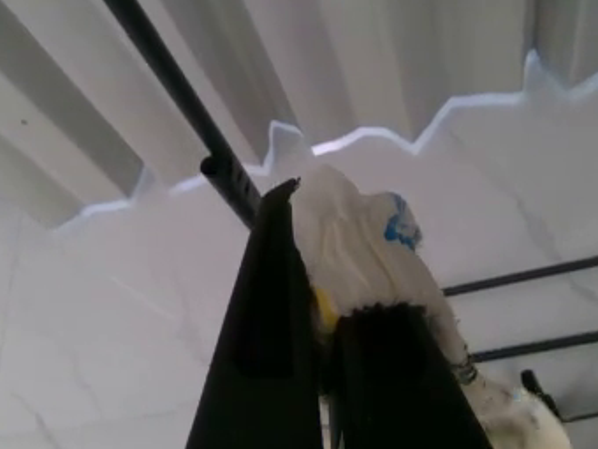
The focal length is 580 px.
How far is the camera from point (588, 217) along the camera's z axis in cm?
120.7

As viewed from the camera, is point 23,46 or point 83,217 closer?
point 23,46

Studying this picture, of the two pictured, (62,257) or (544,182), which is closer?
(544,182)

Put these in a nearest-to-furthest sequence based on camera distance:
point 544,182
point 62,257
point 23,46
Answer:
point 23,46
point 544,182
point 62,257

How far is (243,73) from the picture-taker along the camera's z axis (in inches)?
49.16

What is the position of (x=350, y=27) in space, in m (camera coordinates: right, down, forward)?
(0.099, -0.383, 1.108)

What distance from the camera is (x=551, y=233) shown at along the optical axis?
3.983 feet

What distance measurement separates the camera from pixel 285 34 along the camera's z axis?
1115 millimetres

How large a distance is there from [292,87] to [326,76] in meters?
0.076

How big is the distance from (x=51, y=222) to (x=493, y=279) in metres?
1.129

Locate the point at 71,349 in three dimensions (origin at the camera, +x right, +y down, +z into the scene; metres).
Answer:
(-0.560, 0.308, 1.361)

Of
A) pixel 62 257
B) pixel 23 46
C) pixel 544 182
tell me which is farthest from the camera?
pixel 62 257

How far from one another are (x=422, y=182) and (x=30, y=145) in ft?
2.977

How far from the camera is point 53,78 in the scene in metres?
1.155

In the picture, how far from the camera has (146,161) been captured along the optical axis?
139.3cm

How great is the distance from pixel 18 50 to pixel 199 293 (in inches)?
25.84

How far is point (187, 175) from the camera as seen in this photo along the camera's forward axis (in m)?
1.476

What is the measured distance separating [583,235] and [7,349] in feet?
4.488

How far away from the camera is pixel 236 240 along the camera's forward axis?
4.507 feet

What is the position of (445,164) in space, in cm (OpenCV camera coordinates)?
(33.6, -13.8, 134.0)

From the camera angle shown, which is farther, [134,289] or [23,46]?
[134,289]

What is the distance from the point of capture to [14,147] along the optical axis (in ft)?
4.268

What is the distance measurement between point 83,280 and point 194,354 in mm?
385
